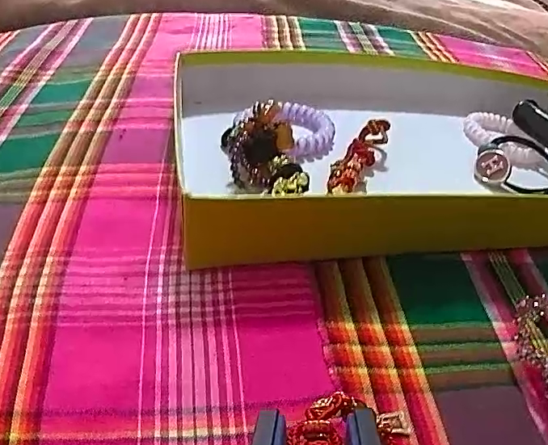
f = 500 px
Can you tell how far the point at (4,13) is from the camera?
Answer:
64.3 cm.
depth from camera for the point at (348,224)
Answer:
18.4 cm.
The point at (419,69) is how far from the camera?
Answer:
31.0 cm.
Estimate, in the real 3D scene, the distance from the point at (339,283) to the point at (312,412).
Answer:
7.0 cm.
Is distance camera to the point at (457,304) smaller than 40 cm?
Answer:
Yes.
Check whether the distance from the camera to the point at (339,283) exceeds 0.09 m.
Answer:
Yes.
